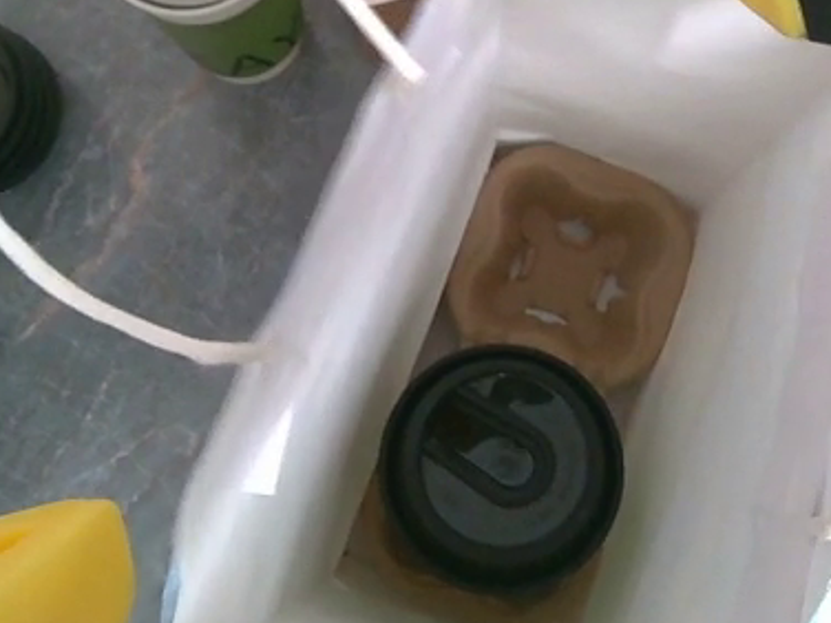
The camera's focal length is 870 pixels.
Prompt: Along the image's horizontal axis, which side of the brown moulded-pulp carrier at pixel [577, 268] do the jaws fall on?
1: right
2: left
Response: 2

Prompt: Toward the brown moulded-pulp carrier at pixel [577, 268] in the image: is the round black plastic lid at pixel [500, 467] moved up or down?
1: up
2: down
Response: 1

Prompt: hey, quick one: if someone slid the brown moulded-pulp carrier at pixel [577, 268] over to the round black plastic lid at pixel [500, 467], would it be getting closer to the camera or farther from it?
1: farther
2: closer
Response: 2

